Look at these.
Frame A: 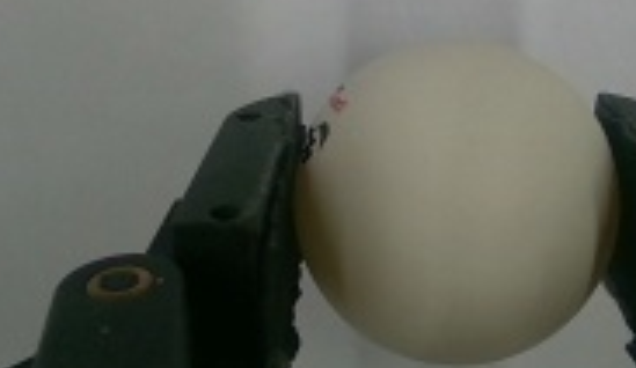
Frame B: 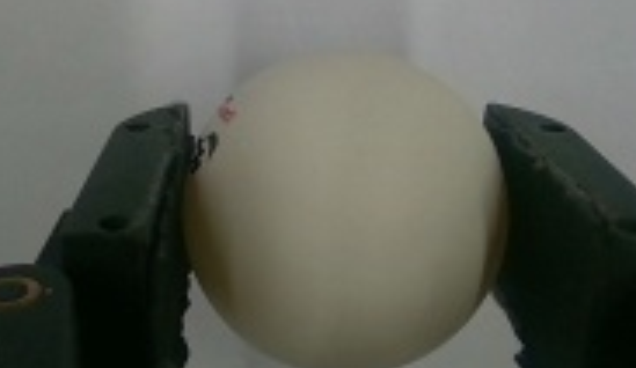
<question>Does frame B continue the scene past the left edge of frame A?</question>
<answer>no</answer>
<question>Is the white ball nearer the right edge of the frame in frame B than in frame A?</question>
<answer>no</answer>
